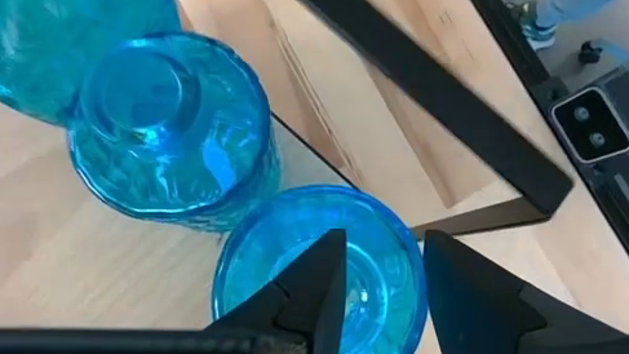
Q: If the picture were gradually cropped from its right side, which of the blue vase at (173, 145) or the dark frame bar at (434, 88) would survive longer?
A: The blue vase.
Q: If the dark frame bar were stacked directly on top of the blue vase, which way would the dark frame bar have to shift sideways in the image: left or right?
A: Left.
